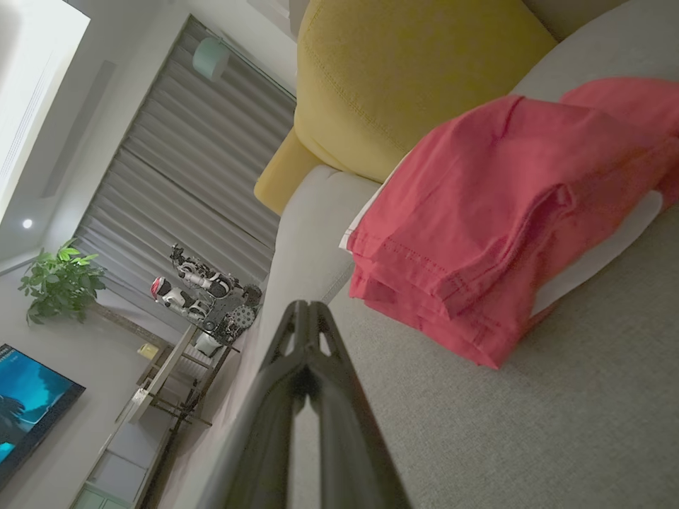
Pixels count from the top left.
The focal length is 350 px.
How far away from the viewer does the plant at pixel (59,286) sit in meters? Answer in JSON.
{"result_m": 2.92}

How far away from the viewer does the spot at pixel (140,160) sit in meters? Answer in JSON.
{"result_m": 3.51}

How far away from the viewer does the red garment at pixel (523,211) sit in meters? Answer in JSON.
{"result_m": 0.19}

